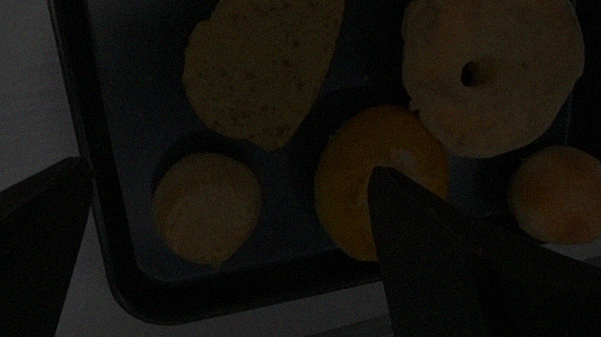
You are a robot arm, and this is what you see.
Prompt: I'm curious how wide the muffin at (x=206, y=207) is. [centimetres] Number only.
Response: 6.1

